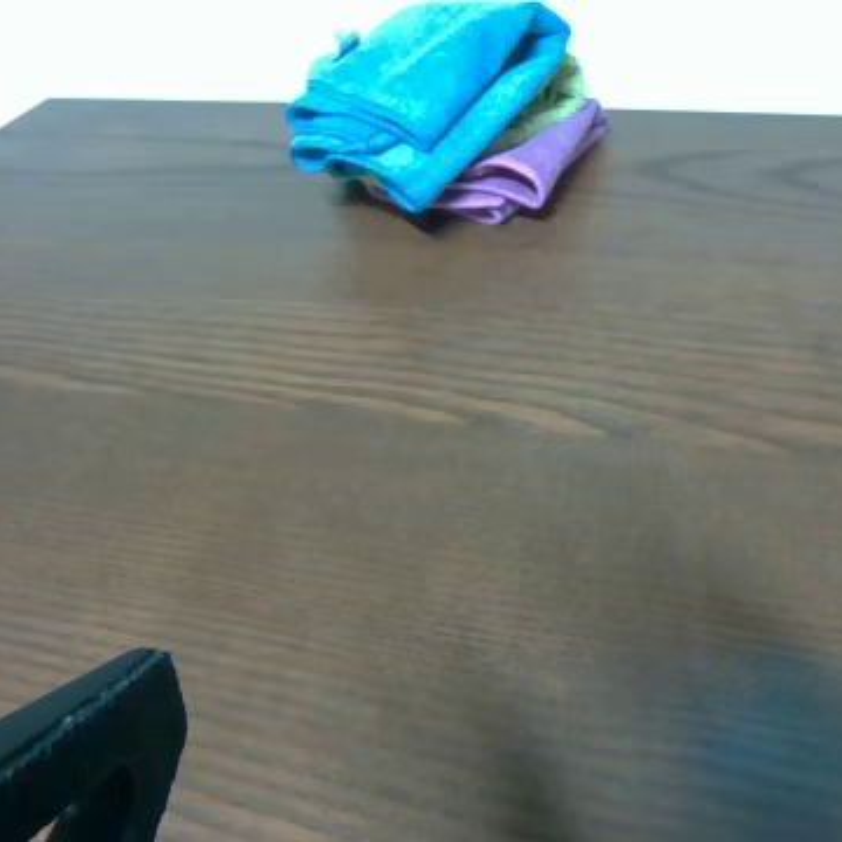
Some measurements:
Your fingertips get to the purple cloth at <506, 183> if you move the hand 1.1 centimeters to the left, 0.2 centimeters up and 39.0 centimeters forward.
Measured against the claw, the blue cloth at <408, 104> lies left.
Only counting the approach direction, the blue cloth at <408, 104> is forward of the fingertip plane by 36.9 centimeters.
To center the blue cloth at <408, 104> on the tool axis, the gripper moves 6.3 centimeters to the left and 4.7 centimeters up.
